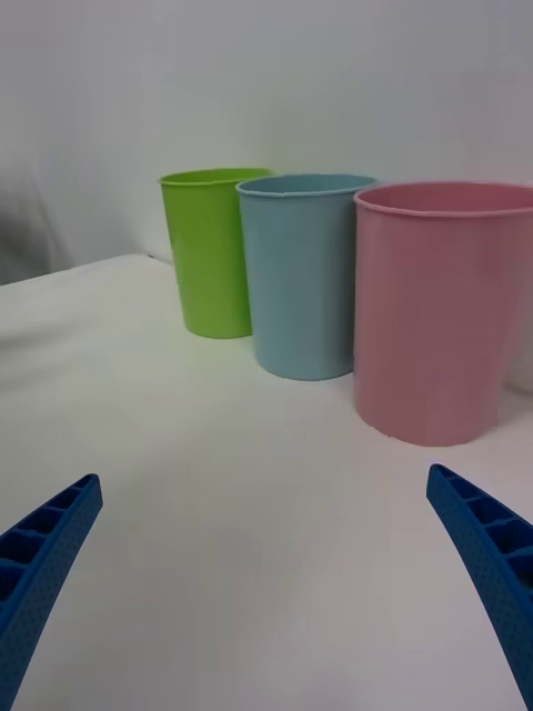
which one is more distant the pink bin at (439, 321) or the light blue bin at (301, 290) The light blue bin.
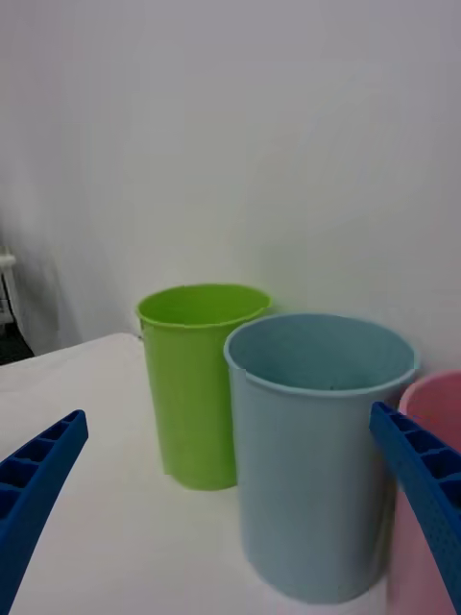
which one is more distant the pink bin at (410, 567) or the light blue bin at (317, 452) The light blue bin.
